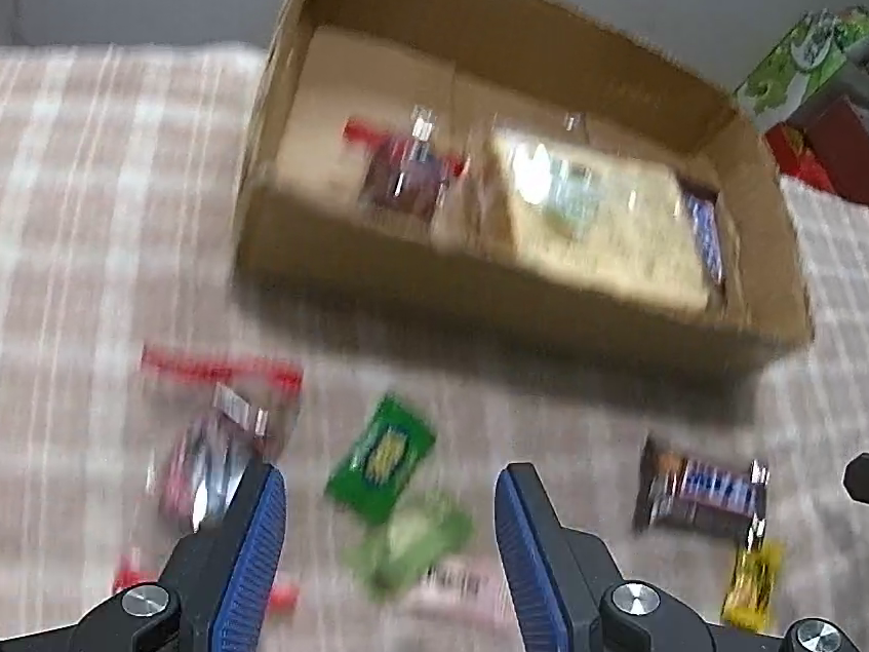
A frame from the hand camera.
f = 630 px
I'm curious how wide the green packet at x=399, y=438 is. Around 2.3 centimetres
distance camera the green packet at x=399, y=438 Around 22.1 centimetres
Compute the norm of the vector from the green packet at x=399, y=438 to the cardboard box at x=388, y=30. Around 20.7 centimetres
